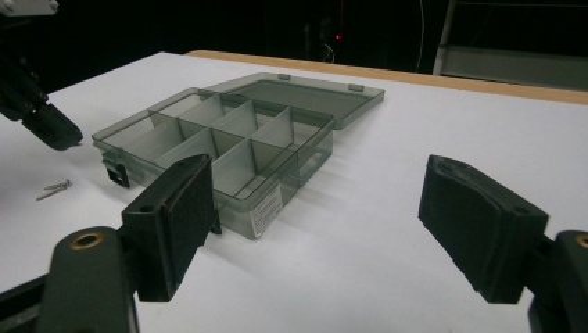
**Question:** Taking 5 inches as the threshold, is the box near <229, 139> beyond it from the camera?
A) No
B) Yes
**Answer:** B) Yes

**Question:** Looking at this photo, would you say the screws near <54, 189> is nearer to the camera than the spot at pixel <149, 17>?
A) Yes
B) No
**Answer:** A) Yes

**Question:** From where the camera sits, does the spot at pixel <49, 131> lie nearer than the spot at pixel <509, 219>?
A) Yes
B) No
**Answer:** B) No

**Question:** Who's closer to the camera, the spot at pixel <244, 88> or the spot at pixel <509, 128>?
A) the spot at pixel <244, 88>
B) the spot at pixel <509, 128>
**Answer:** B) the spot at pixel <509, 128>

